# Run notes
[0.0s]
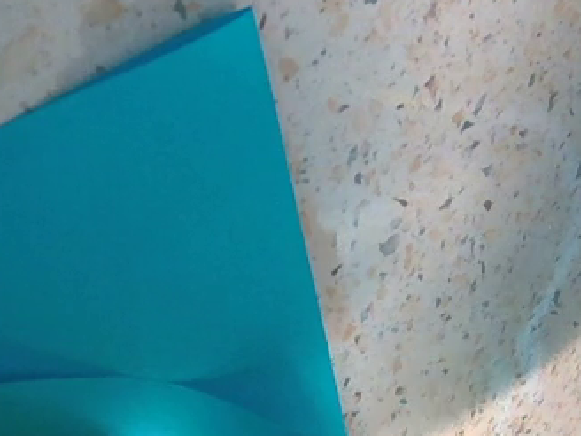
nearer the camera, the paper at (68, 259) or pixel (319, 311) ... The paper at (68, 259).
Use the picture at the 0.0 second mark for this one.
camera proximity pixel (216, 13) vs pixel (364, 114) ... Pixel (216, 13).
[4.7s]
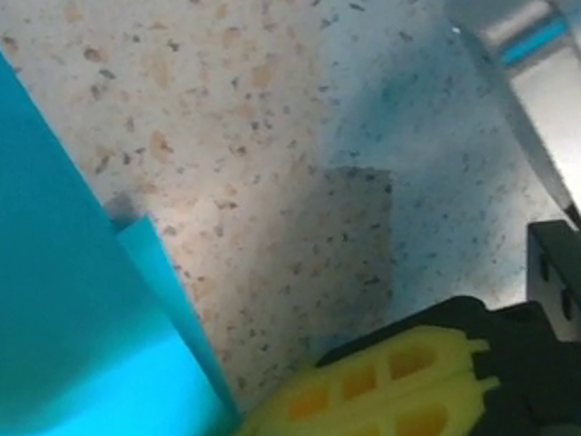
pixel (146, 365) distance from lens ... 4.8 inches.
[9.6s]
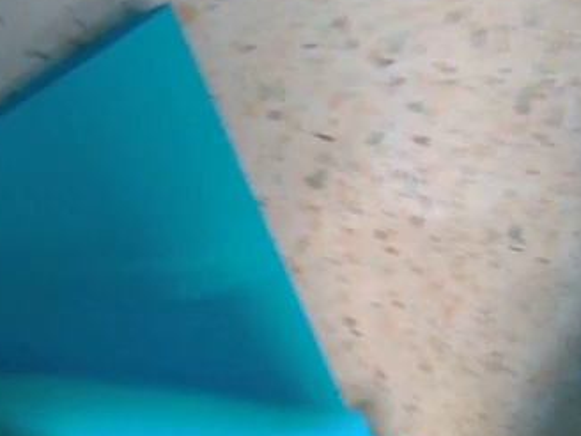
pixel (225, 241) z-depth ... 4.3 inches.
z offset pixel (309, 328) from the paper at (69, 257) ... 1.5 inches.
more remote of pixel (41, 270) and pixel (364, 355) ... Pixel (364, 355).
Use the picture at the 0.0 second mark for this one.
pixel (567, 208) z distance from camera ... 6.0 inches.
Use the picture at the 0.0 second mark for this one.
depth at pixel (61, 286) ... 2.7 inches.
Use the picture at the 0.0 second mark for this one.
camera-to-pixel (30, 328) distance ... 2.7 inches.
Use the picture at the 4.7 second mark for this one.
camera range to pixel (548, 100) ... 3.8 inches.
